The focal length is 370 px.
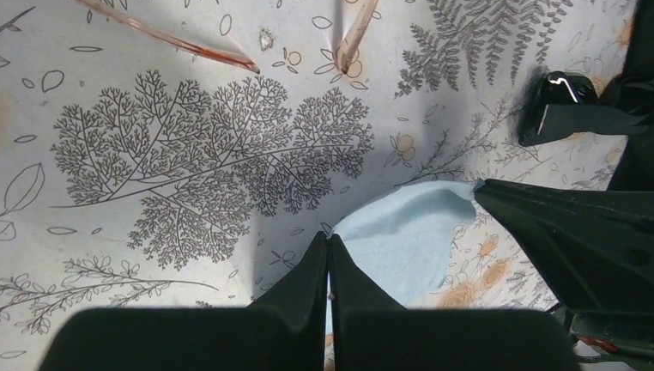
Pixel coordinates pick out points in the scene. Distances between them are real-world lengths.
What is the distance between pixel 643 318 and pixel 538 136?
12.0cm

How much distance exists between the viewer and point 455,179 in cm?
22.8

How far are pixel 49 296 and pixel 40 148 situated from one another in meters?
0.065

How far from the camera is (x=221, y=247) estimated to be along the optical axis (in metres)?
0.177

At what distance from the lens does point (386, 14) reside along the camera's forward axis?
0.161m

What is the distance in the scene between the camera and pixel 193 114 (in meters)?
0.145

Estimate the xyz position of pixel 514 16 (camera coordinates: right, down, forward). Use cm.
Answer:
(9.9, -8.9, 19.2)

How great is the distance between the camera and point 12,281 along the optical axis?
0.467 feet

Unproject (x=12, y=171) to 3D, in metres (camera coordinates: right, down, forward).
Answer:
(-0.108, -0.005, 0.127)

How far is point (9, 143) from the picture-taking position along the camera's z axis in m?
0.124

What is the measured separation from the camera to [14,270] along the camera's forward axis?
0.141 m

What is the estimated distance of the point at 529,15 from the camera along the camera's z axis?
0.196 metres

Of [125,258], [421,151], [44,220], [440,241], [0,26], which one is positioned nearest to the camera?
[0,26]

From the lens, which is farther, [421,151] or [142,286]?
[421,151]

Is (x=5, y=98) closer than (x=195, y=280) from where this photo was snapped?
Yes

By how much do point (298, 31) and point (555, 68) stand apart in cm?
17.1

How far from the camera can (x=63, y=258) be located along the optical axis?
14.7 cm

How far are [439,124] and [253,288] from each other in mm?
134

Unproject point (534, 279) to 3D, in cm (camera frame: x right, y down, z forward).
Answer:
(19.4, 8.8, 33.7)

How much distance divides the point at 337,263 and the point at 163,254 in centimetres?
9.5

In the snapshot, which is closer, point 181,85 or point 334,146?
point 181,85

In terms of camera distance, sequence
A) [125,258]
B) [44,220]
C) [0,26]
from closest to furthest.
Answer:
[0,26] → [44,220] → [125,258]

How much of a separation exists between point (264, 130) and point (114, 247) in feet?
0.261
